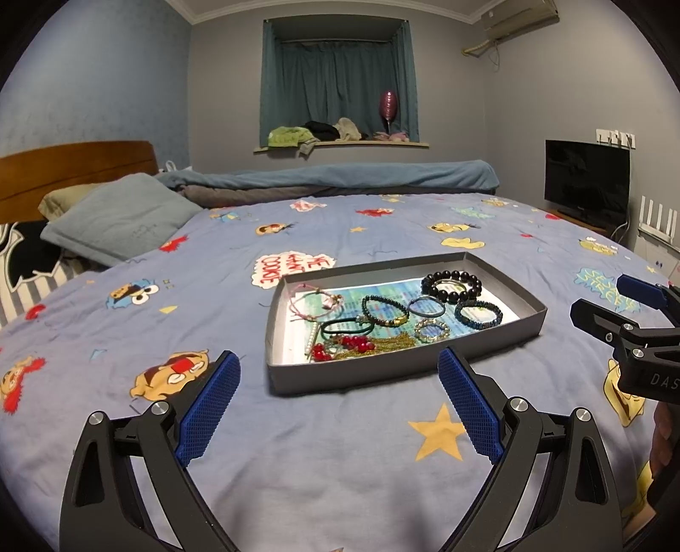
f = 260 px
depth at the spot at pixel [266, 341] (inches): 9.0
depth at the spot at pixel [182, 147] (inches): 70.5
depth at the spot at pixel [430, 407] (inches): 7.1
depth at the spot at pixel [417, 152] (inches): 86.2
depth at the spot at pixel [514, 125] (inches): 63.1
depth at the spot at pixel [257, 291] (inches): 15.2
